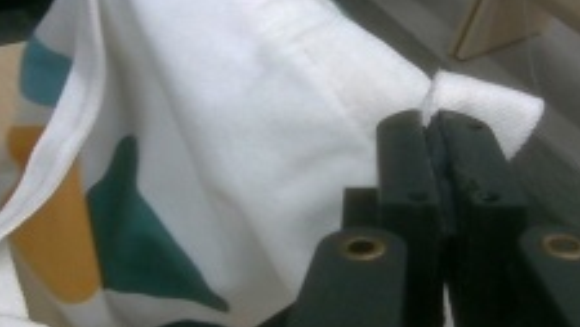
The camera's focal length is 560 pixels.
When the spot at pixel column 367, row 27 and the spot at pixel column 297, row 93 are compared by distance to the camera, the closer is the spot at pixel column 297, row 93.
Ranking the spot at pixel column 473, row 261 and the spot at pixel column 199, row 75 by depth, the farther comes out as the spot at pixel column 199, row 75.
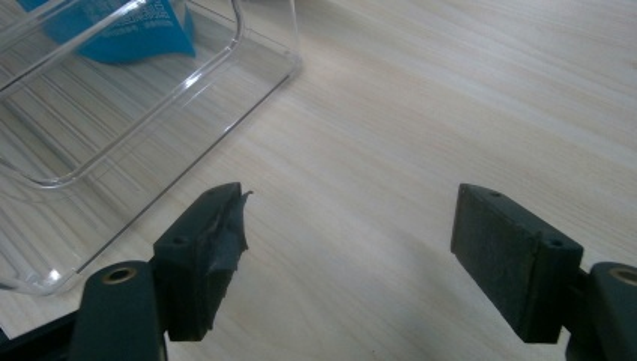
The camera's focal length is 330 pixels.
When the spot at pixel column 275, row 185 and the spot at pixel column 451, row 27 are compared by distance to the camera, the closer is the spot at pixel column 275, row 185.
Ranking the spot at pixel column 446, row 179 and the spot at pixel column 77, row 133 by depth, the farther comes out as the spot at pixel column 77, row 133.
